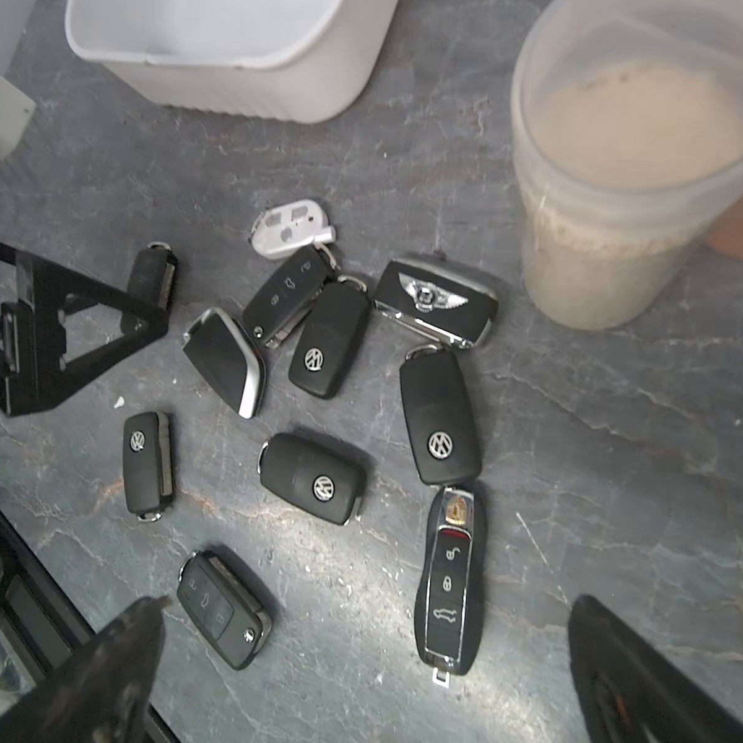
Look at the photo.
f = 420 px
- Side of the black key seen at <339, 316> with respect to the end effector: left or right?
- Left
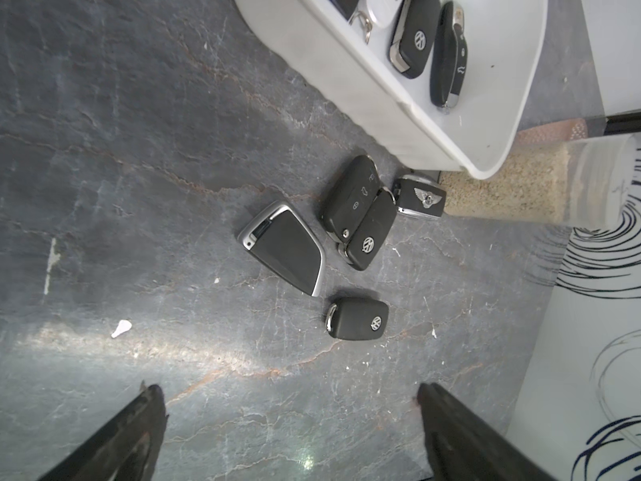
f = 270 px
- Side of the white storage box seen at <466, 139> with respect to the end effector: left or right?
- Right
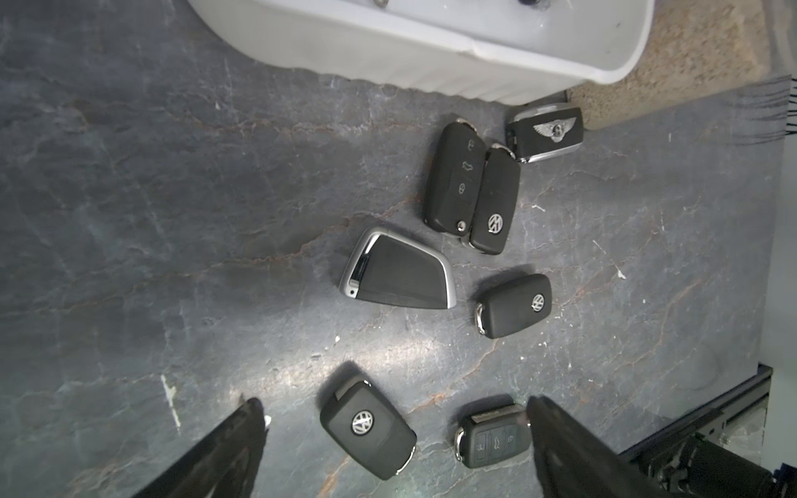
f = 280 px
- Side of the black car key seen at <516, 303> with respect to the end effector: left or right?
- Right
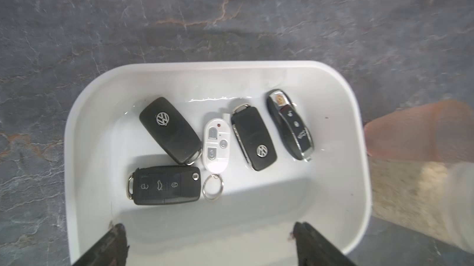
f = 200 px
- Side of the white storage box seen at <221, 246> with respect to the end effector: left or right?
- Right
